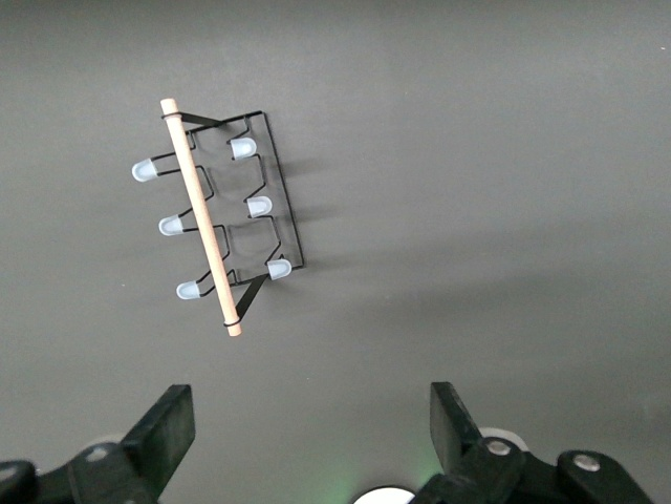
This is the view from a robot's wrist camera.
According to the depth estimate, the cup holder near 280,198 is 591 mm from the camera.
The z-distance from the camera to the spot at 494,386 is 660 mm.
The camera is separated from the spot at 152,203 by 592 mm.
